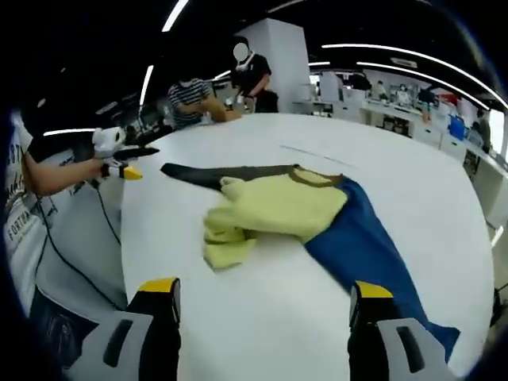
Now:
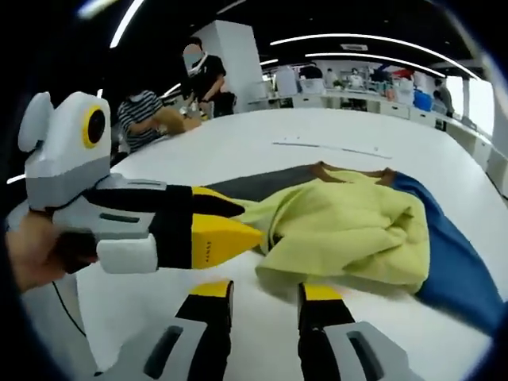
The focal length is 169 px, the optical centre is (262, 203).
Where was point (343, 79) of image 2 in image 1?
[392, 93]
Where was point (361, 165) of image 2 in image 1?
[325, 170]
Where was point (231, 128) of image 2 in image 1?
[260, 127]
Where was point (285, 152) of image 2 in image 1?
[282, 154]
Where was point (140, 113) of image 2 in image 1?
[189, 97]
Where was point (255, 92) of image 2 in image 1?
[299, 93]
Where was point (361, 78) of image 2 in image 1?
[408, 95]
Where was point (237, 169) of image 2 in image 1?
[246, 160]
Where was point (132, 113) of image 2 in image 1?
[181, 96]
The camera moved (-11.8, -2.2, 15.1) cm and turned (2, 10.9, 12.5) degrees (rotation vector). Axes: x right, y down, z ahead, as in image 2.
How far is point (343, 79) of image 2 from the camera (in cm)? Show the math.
In image 1: (392, 93)
Lens distortion: too large to triangulate
Depth ≈ 396.0 cm
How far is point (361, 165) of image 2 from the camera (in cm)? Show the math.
In image 1: (325, 170)
Lens distortion: too large to triangulate
Depth ≈ 26.7 cm
